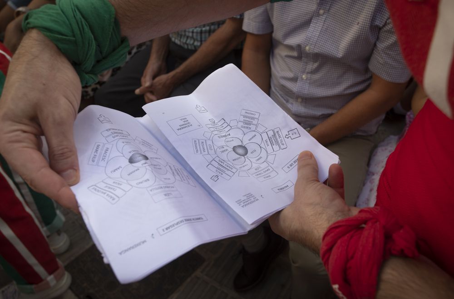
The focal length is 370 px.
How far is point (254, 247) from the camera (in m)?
1.032
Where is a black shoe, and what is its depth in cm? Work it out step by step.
Location: (258, 262)
Opposite edges: (236, 291), (279, 236)
Span in the image = sqrt((279 - 236)^2 + (291 - 236)^2) = 70 px
Actual span ≈ 20.0 cm
Distance = focal length * actual span / span in the image = 370 * 20.0 / 70 = 105.7 cm
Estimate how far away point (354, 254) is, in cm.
47.5
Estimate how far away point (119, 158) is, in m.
0.581
